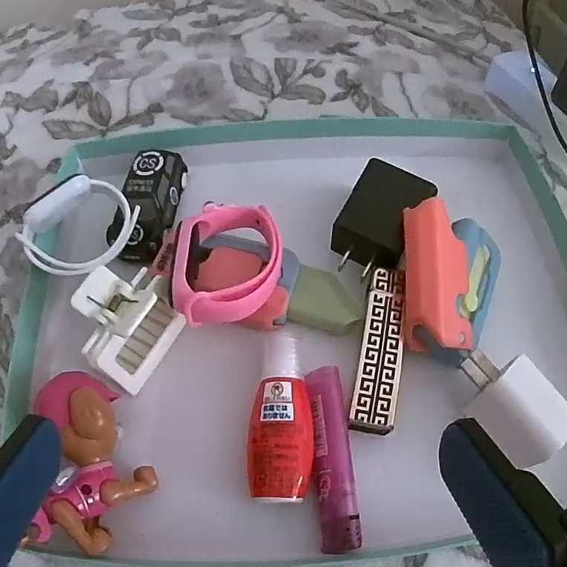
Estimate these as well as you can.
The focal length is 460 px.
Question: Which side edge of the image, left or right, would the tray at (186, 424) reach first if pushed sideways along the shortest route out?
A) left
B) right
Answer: A) left

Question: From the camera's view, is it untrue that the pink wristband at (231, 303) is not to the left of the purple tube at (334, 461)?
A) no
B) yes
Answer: B) yes

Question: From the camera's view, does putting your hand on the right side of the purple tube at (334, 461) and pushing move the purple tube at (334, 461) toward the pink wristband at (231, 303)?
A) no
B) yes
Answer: B) yes

